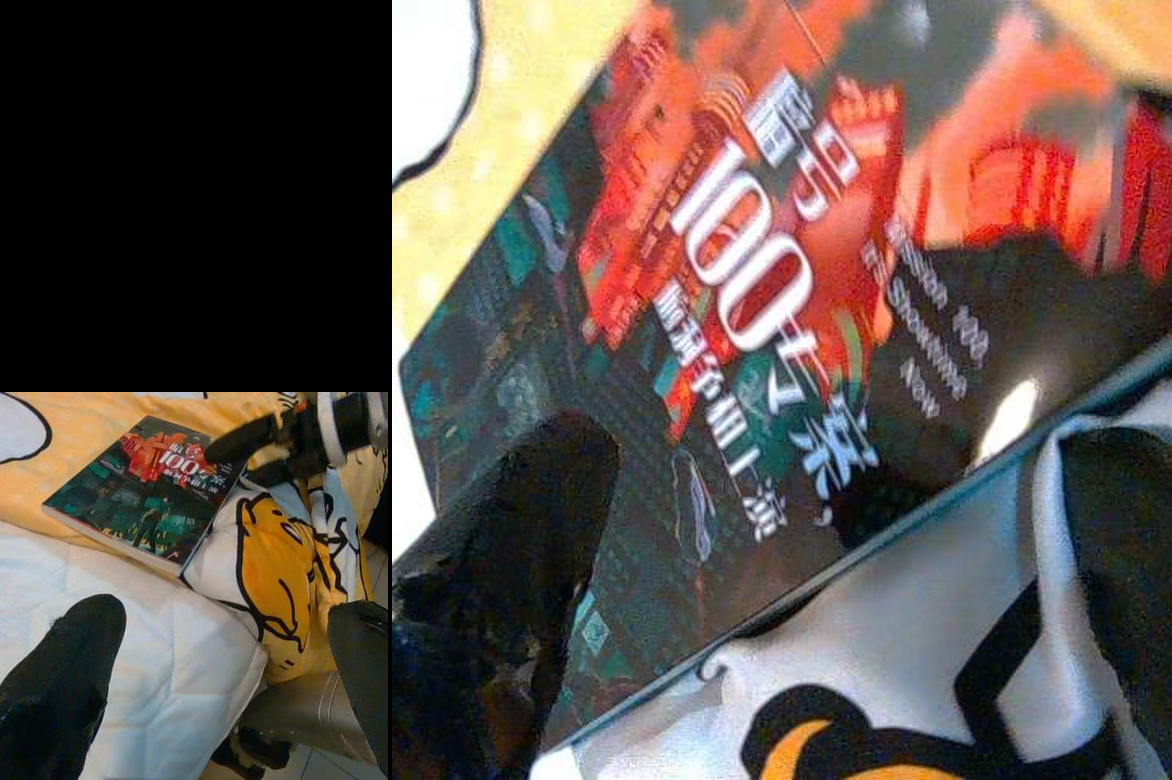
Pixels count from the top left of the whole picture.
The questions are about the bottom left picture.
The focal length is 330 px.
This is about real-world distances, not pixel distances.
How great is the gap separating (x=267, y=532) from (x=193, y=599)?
101 mm

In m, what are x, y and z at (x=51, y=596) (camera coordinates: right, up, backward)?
(-0.114, -0.009, -0.265)

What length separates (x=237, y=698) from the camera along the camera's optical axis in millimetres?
320

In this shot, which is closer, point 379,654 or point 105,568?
point 379,654

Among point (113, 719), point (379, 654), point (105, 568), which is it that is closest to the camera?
point (379, 654)

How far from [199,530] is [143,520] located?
0.164 ft

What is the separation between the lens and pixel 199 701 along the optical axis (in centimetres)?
27.9

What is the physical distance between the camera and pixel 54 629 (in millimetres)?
79

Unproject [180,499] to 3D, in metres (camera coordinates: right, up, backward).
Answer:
(-0.013, 0.082, -0.312)

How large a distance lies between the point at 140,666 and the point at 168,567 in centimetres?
8.2

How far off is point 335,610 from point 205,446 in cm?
31.1

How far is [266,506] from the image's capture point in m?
0.332

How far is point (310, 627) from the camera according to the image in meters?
0.363

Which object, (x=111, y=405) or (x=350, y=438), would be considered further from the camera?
(x=111, y=405)

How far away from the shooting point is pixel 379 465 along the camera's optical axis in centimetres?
57.0

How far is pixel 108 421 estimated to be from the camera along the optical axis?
35.5 cm

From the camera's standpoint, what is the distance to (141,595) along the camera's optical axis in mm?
285

